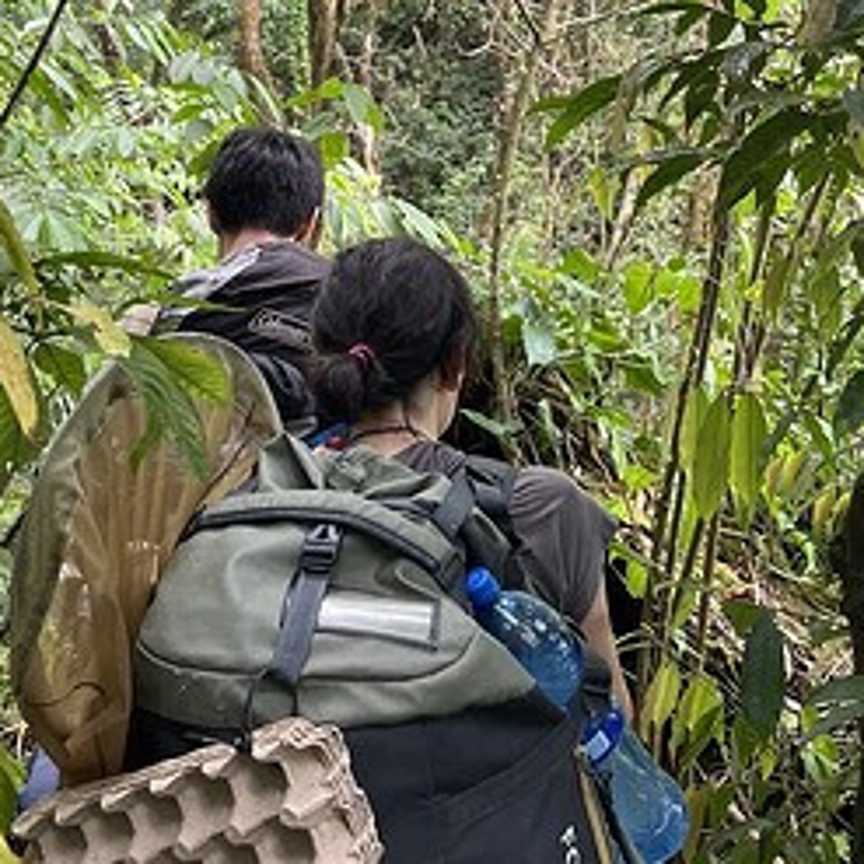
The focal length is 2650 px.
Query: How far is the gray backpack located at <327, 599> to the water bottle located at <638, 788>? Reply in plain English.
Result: 53 cm or so.
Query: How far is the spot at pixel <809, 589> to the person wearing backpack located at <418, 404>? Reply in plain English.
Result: 121 cm or so.
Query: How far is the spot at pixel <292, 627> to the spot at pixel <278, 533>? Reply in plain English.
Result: 10 cm or so.
